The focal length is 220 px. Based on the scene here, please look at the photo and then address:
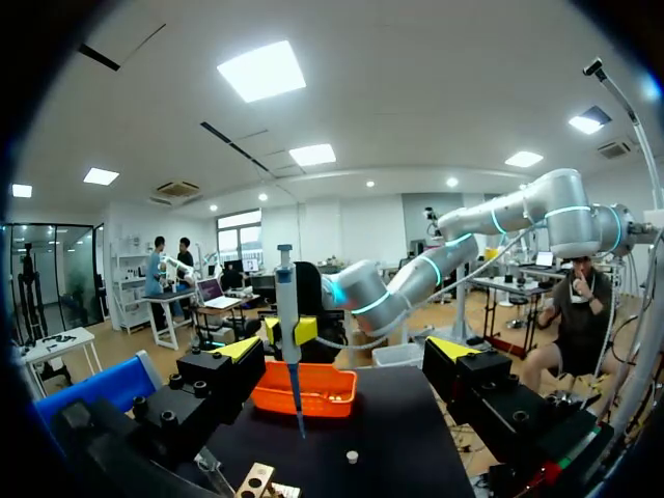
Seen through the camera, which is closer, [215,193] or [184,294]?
[184,294]

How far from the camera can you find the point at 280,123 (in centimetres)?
206.5

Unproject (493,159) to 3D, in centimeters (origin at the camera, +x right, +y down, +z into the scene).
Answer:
(272.9, -182.1, 301.3)

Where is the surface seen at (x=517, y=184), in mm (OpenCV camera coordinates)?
(4380, -1895, 4018)

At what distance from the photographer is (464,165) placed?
343.5 centimetres

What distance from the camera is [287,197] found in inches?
191.05

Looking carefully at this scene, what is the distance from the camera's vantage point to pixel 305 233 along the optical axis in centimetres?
535.2

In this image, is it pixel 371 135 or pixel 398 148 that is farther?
pixel 398 148

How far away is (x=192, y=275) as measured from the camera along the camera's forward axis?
2.290 m

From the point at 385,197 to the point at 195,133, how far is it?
448.5 cm

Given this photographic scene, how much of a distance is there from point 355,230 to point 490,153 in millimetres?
3536

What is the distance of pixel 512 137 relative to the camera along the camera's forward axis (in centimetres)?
210.5

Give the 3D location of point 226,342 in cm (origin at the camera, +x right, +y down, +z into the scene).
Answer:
(-140.7, 101.1, 226.7)

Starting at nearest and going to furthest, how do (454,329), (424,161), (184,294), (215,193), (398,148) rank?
(454,329)
(184,294)
(398,148)
(424,161)
(215,193)

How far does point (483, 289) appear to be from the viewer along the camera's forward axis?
446.9 cm

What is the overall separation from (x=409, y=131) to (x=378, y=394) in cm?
288.6

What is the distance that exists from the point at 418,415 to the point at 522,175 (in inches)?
207.64

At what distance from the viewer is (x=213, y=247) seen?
5747 millimetres

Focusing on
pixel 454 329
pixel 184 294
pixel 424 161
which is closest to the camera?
pixel 454 329

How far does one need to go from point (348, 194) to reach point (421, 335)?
380.2 centimetres

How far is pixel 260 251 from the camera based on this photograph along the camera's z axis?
5.431m

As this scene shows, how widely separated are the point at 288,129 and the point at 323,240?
329.6 cm

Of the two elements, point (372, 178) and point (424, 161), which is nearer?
point (424, 161)
